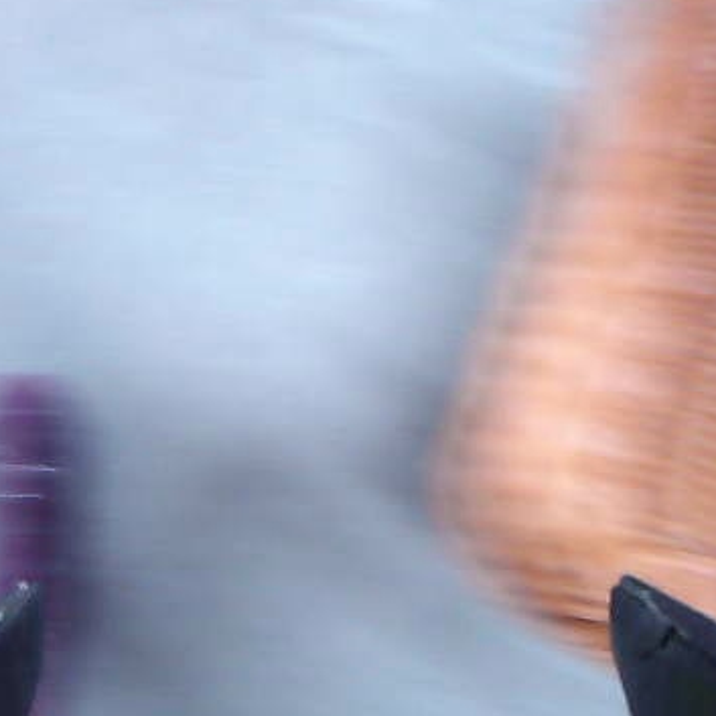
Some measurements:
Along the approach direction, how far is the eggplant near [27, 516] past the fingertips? about 20.7 centimetres
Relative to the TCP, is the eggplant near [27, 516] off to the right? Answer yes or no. no
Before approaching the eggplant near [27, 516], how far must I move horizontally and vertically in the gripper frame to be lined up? 11.7 centimetres to the left; 8.6 centimetres down
